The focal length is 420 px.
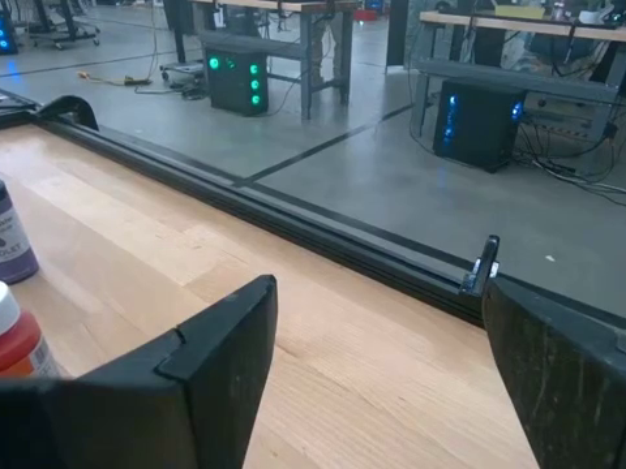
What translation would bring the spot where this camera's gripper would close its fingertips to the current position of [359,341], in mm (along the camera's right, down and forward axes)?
(13, 53, 169)

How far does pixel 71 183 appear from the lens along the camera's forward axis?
1.593 ft

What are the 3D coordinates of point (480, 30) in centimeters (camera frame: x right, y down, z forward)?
(106.2, -129.1, 256.3)

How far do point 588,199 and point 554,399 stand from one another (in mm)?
2721

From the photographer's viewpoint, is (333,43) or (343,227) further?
(333,43)

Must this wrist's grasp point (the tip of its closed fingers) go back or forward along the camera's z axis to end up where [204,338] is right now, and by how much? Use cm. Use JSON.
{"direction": "back", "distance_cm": 3.7}

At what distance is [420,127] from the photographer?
117.99 inches

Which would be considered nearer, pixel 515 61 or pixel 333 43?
pixel 515 61

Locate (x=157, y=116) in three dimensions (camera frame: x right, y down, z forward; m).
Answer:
(-1.220, -0.931, 3.380)

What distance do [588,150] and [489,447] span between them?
10.768ft

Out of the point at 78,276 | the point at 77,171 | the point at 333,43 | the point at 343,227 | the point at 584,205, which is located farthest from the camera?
the point at 333,43

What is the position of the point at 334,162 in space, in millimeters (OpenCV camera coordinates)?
(140, -454, 2629)

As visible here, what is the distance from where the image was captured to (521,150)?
2.854 m

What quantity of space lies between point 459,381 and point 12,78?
538.6 centimetres

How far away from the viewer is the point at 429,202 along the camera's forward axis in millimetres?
2218

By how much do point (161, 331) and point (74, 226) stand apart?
18.4 cm

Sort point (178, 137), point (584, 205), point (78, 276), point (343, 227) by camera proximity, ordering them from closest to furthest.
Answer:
point (78, 276) → point (343, 227) → point (584, 205) → point (178, 137)

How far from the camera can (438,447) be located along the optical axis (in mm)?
213

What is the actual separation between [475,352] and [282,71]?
3.644m

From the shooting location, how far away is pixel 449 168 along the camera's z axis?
259.1cm

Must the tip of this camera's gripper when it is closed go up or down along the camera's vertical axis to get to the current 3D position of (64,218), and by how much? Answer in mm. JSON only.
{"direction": "up", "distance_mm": 34}

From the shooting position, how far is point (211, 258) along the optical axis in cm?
36.1

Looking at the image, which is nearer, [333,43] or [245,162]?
[245,162]

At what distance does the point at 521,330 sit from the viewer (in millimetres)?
85

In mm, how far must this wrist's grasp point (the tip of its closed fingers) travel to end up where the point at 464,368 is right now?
179

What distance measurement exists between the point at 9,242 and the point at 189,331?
32.3cm

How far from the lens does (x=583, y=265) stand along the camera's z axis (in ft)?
5.869
